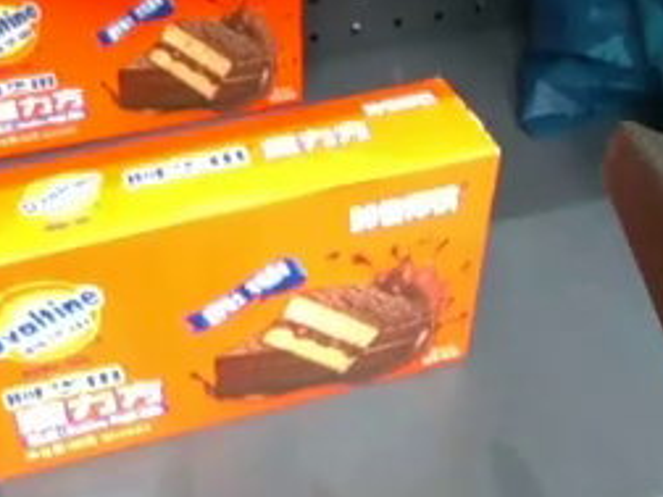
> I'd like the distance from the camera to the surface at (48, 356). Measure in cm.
about 26.4 centimeters
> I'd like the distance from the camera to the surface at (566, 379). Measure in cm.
about 33.4 centimeters
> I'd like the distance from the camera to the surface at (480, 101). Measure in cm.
about 47.2 centimeters
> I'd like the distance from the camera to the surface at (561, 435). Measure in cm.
about 31.8 centimeters
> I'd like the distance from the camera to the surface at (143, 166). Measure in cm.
about 25.9 centimeters
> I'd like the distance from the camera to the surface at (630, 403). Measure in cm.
about 32.7 centimeters
